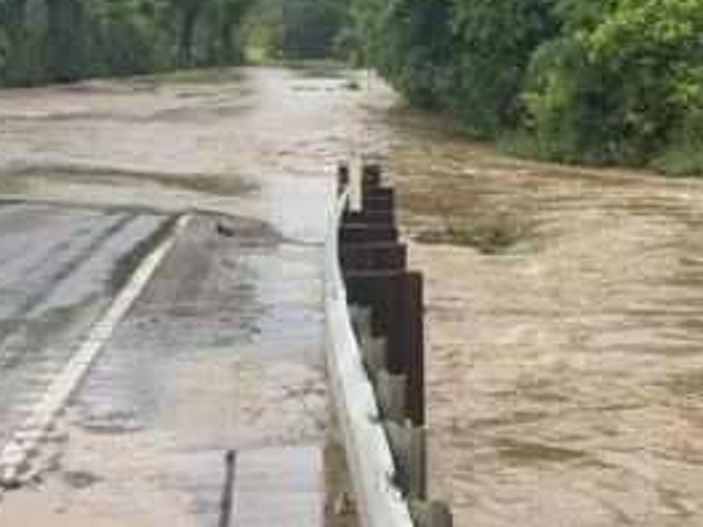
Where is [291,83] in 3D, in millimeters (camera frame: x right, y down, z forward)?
(-2614, -8027, 80701)

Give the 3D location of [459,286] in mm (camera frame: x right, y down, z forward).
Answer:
(1071, 226, 17478)

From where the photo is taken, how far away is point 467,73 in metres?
42.4

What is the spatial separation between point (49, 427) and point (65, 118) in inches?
1541

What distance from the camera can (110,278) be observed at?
15.9 metres

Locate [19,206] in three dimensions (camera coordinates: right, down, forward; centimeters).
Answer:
(-419, -71, 2304)

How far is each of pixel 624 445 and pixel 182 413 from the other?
2551 millimetres

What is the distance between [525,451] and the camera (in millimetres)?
10075

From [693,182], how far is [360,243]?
23.0m

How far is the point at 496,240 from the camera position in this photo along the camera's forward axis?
21.8 meters

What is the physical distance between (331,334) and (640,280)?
432 inches

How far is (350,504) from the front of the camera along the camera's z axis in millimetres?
7244

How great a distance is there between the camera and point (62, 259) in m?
17.2

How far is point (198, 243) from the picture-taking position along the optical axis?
19073 millimetres

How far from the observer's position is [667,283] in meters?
17.5

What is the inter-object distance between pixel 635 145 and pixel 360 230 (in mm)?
26343

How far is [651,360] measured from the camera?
13063 millimetres

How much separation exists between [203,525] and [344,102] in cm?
5381
